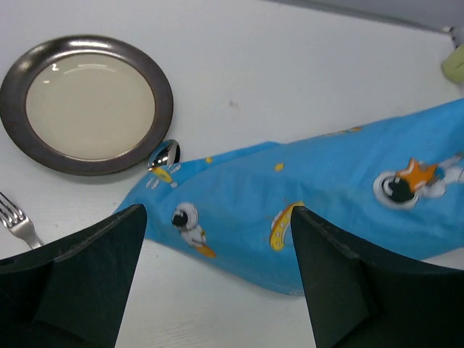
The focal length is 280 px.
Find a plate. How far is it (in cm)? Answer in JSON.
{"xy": [85, 101], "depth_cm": 41.5}
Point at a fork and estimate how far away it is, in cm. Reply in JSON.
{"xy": [13, 217], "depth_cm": 34.7}
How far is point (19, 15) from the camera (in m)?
0.43
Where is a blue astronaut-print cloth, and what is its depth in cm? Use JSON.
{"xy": [235, 221], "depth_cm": 32.3}
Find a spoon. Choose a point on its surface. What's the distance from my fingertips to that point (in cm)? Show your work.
Where the fingertips would meet: pixel (218, 211), depth ~ 14.9 cm
Spoon: pixel (167, 155), depth ~ 39.8 cm
Forward = object depth - fingertip depth = 39.8 - 14.9 = 24.9 cm
Right of the fingertips ~ -8.1 cm
Down from the fingertips ~ -5.0 cm
Straight-line distance = sqrt(forward**2 + right**2 + down**2) = sqrt(24.9**2 + (-8.1)**2 + (-5.0)**2) = 26.7 cm
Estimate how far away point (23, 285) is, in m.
0.06
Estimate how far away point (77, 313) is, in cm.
8.3
